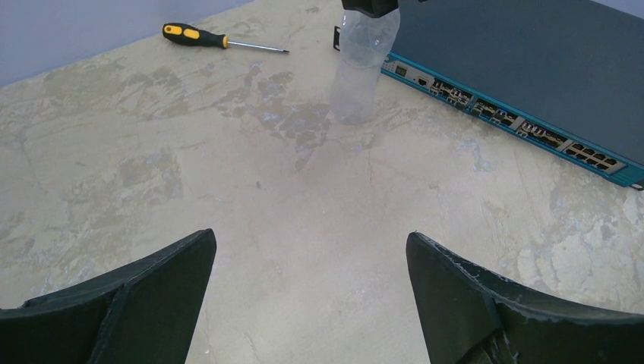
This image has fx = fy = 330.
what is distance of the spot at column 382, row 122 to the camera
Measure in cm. About 47.2 centimeters
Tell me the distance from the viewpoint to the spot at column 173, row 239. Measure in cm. About 39.2 centimeters
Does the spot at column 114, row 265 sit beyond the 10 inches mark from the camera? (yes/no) Yes
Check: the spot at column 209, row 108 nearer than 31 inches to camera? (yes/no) Yes
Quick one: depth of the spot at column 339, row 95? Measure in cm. About 43.2 centimeters
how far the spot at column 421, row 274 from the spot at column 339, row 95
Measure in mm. About 344 millimeters
